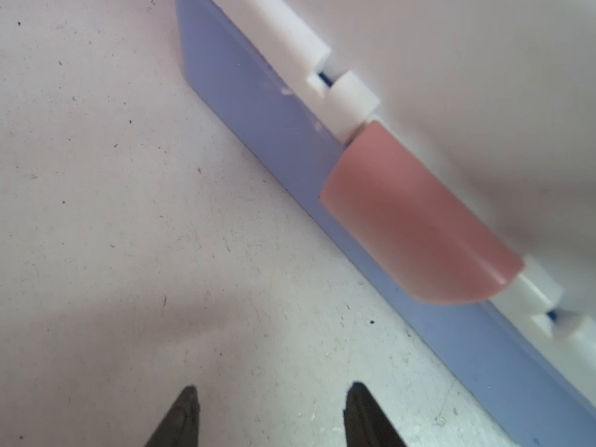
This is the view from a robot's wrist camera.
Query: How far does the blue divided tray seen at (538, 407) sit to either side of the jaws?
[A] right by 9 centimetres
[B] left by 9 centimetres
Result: A
